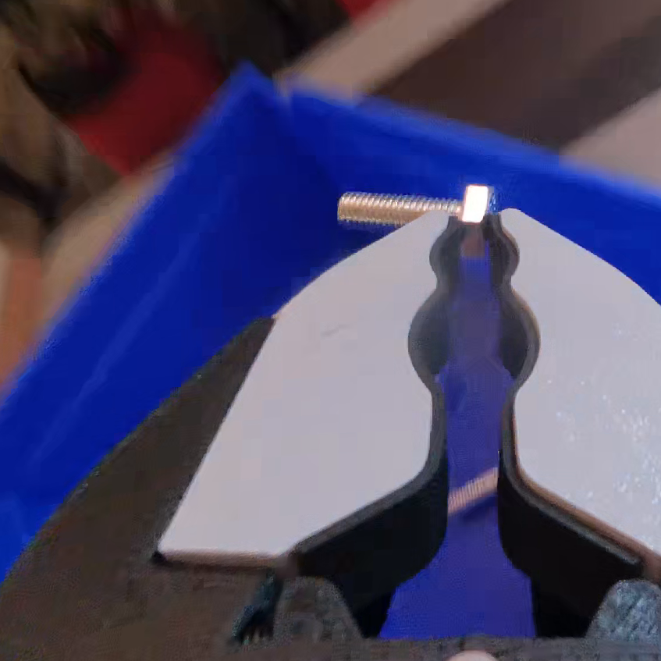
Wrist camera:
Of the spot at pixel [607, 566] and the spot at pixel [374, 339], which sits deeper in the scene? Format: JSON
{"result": "spot at pixel [374, 339]"}
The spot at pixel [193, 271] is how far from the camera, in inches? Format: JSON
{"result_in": 12.2}
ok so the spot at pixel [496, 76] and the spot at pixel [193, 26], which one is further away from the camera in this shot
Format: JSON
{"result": "spot at pixel [193, 26]"}
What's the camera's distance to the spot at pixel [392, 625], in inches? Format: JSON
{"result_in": 10.3}
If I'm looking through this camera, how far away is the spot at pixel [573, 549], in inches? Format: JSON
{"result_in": 2.6}
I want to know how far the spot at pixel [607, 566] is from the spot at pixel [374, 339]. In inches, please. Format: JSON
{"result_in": 1.7}
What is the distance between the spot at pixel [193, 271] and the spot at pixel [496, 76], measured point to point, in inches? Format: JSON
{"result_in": 7.7}
